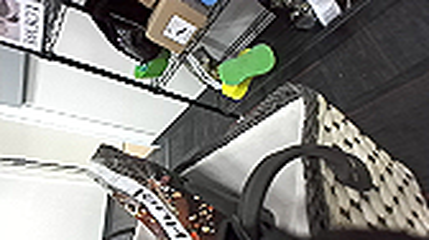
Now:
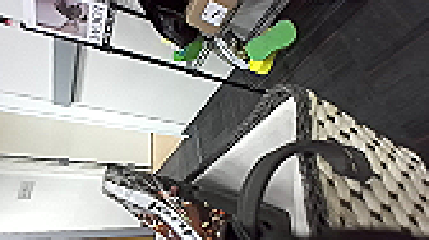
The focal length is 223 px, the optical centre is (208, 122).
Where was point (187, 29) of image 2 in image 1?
[148, 44]
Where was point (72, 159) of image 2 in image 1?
[30, 160]
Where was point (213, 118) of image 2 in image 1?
[185, 133]
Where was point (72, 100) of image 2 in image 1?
[23, 102]
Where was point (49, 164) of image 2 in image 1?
[4, 164]
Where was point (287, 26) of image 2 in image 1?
[265, 51]
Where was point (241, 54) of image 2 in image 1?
[213, 75]
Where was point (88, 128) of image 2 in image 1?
[47, 130]
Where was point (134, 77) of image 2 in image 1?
[97, 83]
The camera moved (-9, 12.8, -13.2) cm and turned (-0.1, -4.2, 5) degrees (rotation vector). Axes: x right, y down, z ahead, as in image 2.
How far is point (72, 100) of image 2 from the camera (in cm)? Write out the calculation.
In image 1: (23, 102)
Lens distortion: small
Corrected for the turn = (23, 102) rotated by (0.1, 4.2, -5) degrees = (48, 117)
Disparity in x = 48 - 72 = -24 px
Pixels from centre = 48 - 208 = -160 px
Depth = (focal length × move right - pixels from centre × move ahead) / disparity = (223 × (-9) - (-160) × (-13.2)) / (-24) = (-2007 - 2112) / (-24) = -4119 / (-24) = 171.6 cm
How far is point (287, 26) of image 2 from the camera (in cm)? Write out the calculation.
In image 1: (265, 51)
Lens distortion: small
Corrected for the turn = (265, 51) rotated by (0.1, 4.2, -5) degrees = (276, 44)
Disparity in y = 44 - 26 = 18 px
Pixels from centre = 44 - 122 = -78 px
Depth = (focal length × move down - pixels from centre × move ahead) / disparity = (223 × 12.8 - (-78) × (-13.2)) / 18 = (2854.4 - 1029.6) / 18 = 1824.8 / 18 = 101.4 cm
